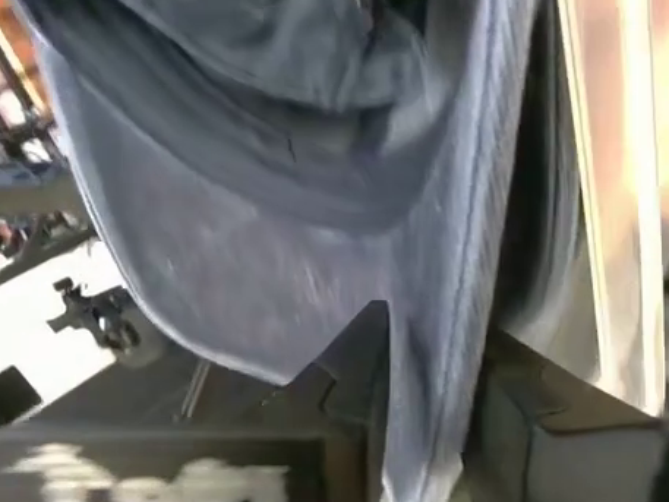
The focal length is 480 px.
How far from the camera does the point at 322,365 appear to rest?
7.4 centimetres

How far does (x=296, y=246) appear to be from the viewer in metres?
0.143

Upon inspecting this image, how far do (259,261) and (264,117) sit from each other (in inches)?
1.73

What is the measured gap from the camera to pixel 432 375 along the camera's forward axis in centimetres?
8.4

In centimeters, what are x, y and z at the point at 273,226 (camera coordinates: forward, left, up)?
(14.5, 1.8, 0.7)

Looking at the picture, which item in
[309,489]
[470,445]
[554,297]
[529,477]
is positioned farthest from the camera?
[554,297]

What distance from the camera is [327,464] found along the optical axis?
0.035 m

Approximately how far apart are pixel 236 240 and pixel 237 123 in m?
0.036

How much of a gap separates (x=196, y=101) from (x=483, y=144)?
0.351ft

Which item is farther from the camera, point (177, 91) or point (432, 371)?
point (177, 91)

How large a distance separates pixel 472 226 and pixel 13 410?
357 millimetres

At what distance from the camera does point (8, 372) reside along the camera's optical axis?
33.6 cm

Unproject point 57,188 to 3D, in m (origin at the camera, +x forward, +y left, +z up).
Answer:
(0.450, 0.247, 0.057)

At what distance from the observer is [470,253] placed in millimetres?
71

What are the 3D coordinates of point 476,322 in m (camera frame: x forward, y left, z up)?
(0.075, -0.023, -0.011)

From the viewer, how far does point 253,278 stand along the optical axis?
0.480ft

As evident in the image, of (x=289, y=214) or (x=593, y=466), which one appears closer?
(x=593, y=466)

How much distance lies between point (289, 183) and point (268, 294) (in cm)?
3.4

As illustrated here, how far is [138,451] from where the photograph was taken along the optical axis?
1.35 inches

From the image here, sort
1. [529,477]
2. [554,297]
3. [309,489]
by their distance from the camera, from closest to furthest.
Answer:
[309,489] → [529,477] → [554,297]

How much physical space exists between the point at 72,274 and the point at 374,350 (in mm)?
1966

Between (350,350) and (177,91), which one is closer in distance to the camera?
(350,350)

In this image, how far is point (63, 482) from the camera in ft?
0.117
